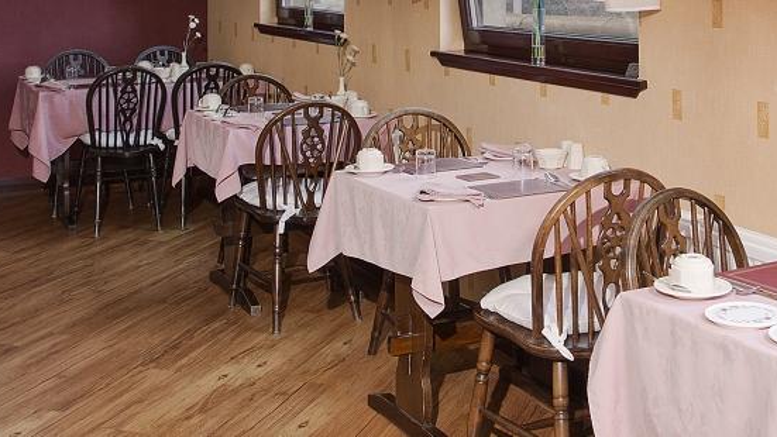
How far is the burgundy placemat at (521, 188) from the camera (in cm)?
381.6
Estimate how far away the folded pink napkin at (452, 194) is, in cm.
370.7
